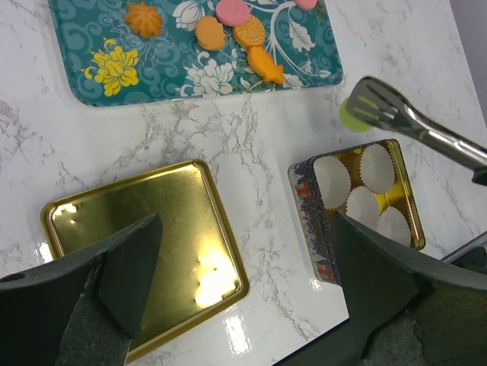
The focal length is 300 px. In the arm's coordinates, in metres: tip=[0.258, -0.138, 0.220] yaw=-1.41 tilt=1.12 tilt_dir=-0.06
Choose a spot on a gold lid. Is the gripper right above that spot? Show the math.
Gold lid: at (183, 236)
Spot straight below the gripper: (171, 233)
Error right in the picture ≈ 0.013 m
Error up in the picture ≈ -0.003 m
Picture right, in the arm's axes = (cos(yaw), sin(yaw)) = (cos(-1.41), sin(-1.41)) = (0.160, -0.987)
Picture up, in the arm's axes = (-sin(yaw), cos(yaw)) = (0.987, 0.160)
Move = error right · picture right + error up · picture up = 0.013 · (0.160, -0.987) + (-0.003) · (0.987, 0.160) = (-0.001, -0.013) m
Goal = tip + move = (0.258, -0.138) + (-0.001, -0.013) = (0.257, -0.151) m
Length of the move = √((-0.001)² + (-0.013)²) = 0.013 m
Lined up (within 0.02 m)? 0.013 < 0.02, so yes
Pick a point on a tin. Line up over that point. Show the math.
Tin: at (308, 206)
Spot straight below the gripper: (171, 233)
Error right in the picture ≈ 0.171 m
Error up in the picture ≈ 0.036 m
Picture right, in the arm's axes = (cos(yaw), sin(yaw)) = (cos(-1.41), sin(-1.41)) = (0.160, -0.987)
Picture up, in the arm's axes = (-sin(yaw), cos(yaw)) = (0.987, 0.160)
Move = error right · picture right + error up · picture up = 0.171 · (0.160, -0.987) + 0.036 · (0.987, 0.160) = (0.063, -0.163) m
Goal = tip + move = (0.258, -0.138) + (0.063, -0.163) = (0.321, -0.301) m
Length of the move = √(0.063² + (-0.163)²) = 0.175 m
Lined up already (within 0.02 m)? 0.175 ≥ 0.02, so no
